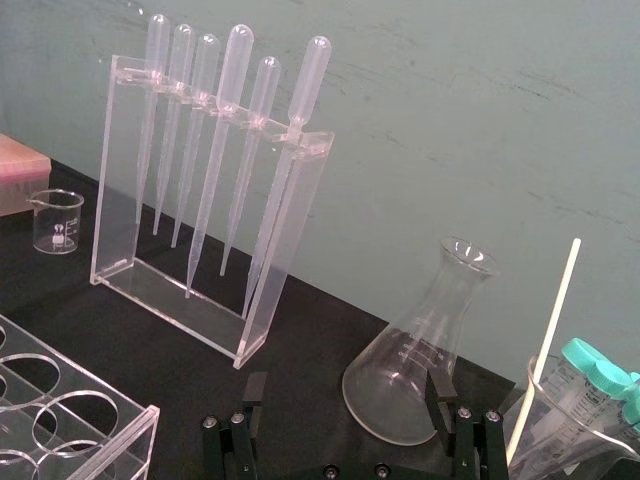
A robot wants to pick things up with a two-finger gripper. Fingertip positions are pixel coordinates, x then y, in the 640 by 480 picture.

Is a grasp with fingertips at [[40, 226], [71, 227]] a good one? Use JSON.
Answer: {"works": false, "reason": "too_narrow"}

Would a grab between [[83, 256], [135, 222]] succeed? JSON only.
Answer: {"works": false, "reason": "misses"}

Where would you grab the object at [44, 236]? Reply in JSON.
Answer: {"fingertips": [[14, 225], [94, 228]]}

